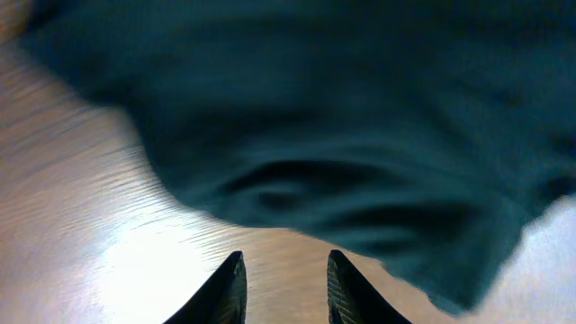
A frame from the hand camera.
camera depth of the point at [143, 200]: 13.6 centimetres
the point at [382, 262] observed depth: 16.0 centimetres
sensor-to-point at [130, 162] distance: 12.7 centimetres
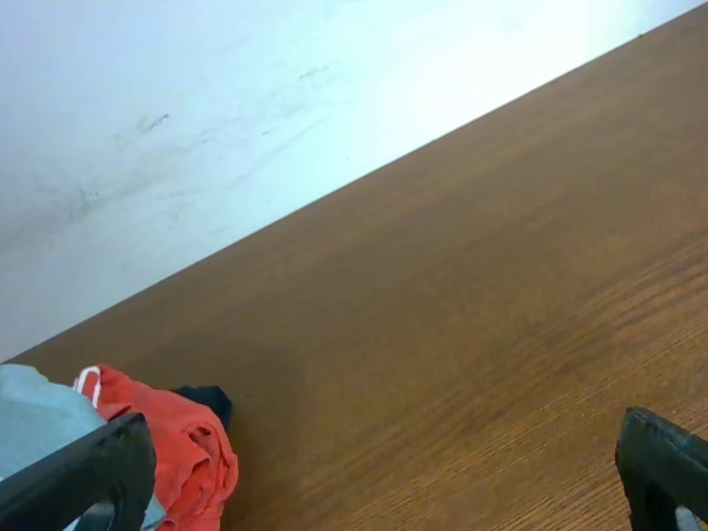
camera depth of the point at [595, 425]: 24.8 centimetres
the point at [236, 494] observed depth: 31.1 centimetres
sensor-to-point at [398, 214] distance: 51.8 centimetres
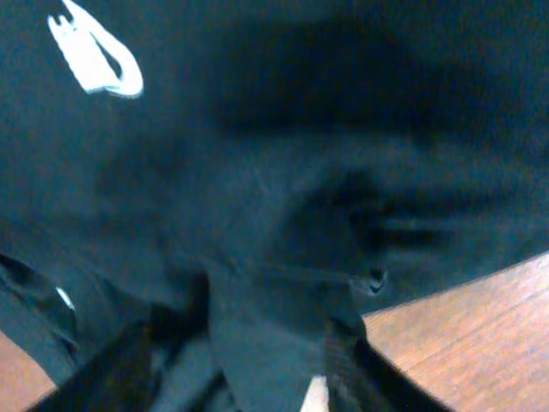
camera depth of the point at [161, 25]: 13.9 centimetres
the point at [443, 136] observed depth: 15.5 centimetres
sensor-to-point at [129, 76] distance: 14.4 centimetres
